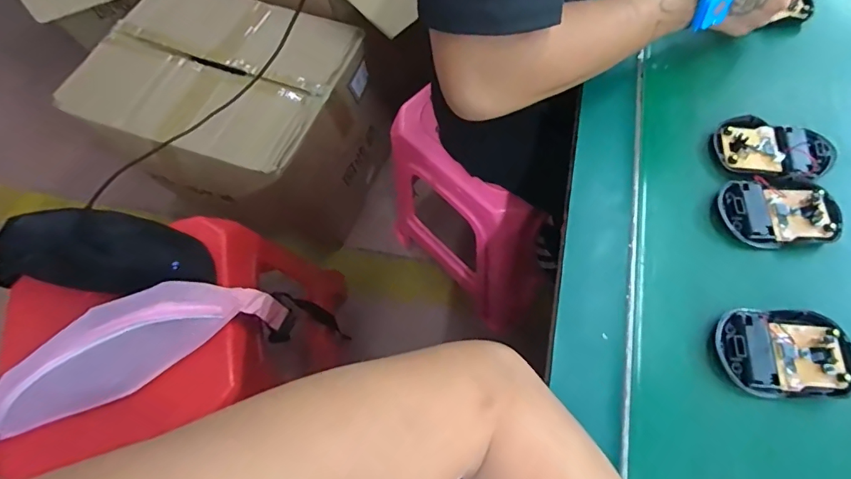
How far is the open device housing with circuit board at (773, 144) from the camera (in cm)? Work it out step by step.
Endpoints: (710, 142), (836, 153)
Actual size ≈ 11.0 cm
Size in pixels = √((836 - 710)² + (153 - 142)²) = 126 px
Focal length ≈ 480 px
Depth = focal length · actual size / size in pixels = 480 · 11.0 / 126 = 41.9 cm
